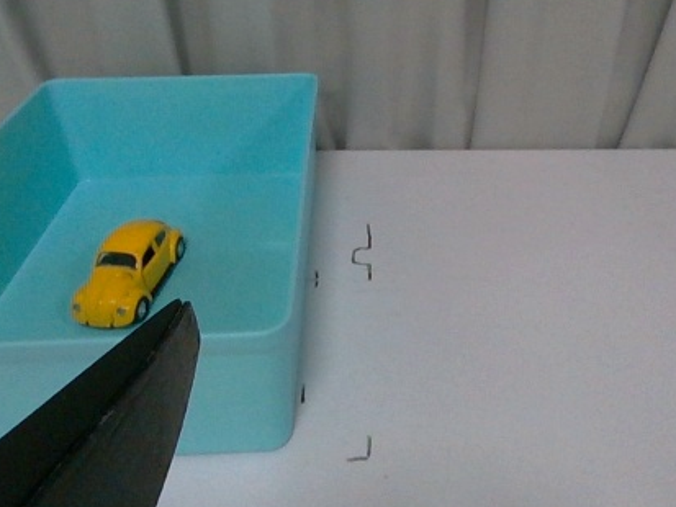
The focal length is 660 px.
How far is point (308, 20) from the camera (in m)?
0.574
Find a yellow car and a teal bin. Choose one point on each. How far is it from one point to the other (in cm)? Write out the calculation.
Yellow car: pixel (143, 249), depth ≈ 45.0 cm
Teal bin: pixel (20, 255), depth ≈ 49.7 cm
Gap in the image plane ≈ 11.3 cm
Depth gap = 49.7 − 45.0 = 4.7 cm
Total distance = √(gap in the image plane² + depth gap²) = √(11.3² + 4.7²) = 12.2 cm
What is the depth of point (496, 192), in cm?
62.1
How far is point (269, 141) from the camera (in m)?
0.600
